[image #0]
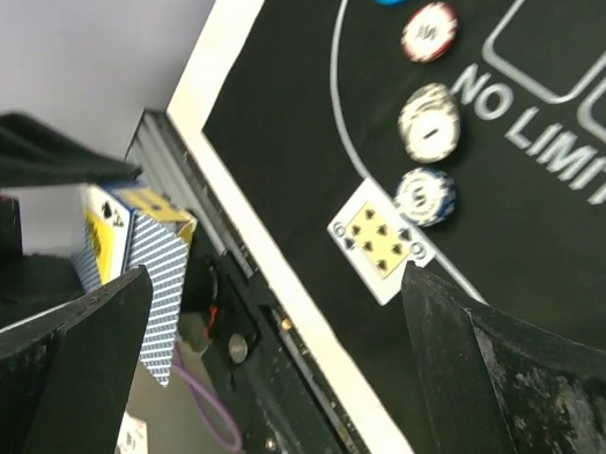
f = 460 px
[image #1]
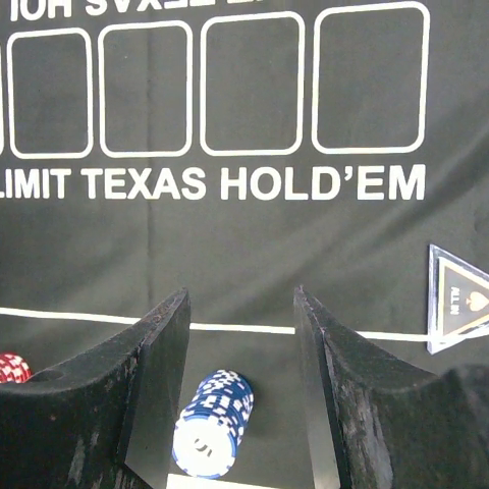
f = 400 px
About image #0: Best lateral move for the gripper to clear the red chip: left.
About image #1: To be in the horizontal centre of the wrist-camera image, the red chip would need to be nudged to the right.
